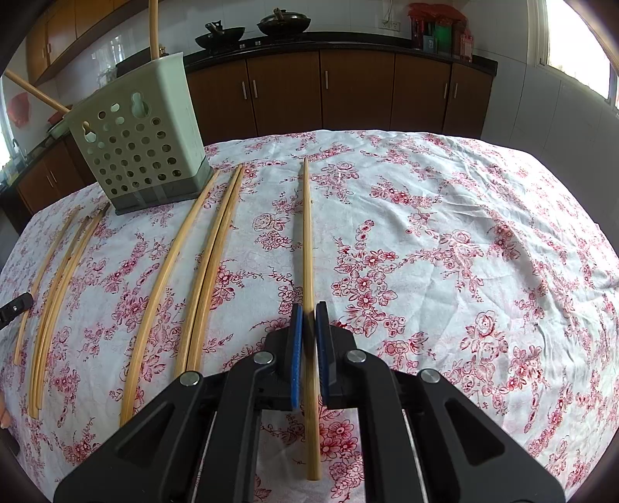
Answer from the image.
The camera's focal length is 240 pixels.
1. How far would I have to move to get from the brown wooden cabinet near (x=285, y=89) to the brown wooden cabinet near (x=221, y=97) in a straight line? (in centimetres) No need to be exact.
35
